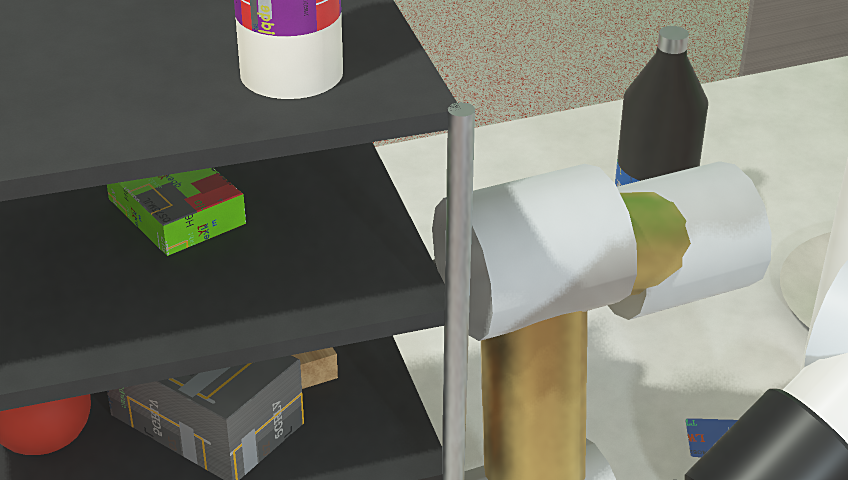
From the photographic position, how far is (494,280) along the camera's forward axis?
3.087 feet

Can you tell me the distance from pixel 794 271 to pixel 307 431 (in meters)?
0.799

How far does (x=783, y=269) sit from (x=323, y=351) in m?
0.754

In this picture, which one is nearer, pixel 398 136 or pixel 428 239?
pixel 398 136

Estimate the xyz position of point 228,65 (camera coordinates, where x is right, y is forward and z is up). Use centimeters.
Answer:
(-11.5, 85.1, 10.3)

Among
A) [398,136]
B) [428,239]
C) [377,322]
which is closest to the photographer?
[398,136]

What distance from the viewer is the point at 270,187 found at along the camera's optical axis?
100.3cm

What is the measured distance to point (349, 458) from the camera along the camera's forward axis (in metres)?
0.993

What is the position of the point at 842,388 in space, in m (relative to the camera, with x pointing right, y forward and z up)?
(0.228, 0.786, -0.081)

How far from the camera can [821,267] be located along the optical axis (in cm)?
164.6

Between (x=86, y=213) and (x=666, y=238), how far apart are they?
0.411 meters

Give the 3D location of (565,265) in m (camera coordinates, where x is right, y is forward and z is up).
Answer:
(0.094, 0.958, -0.017)

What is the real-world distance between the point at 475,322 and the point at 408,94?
21.7cm

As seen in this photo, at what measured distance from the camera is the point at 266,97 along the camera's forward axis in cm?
82.1

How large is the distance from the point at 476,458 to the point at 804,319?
40.8 cm

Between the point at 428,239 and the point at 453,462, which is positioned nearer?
the point at 453,462

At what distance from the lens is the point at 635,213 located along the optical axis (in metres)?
1.036

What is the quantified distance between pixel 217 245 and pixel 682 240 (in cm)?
34.5

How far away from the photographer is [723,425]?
1.450 meters

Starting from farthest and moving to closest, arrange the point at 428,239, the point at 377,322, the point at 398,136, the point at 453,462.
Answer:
1. the point at 428,239
2. the point at 453,462
3. the point at 377,322
4. the point at 398,136

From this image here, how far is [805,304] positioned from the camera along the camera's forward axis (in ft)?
5.204

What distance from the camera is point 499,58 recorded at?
3529 millimetres

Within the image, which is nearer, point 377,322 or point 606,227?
point 377,322
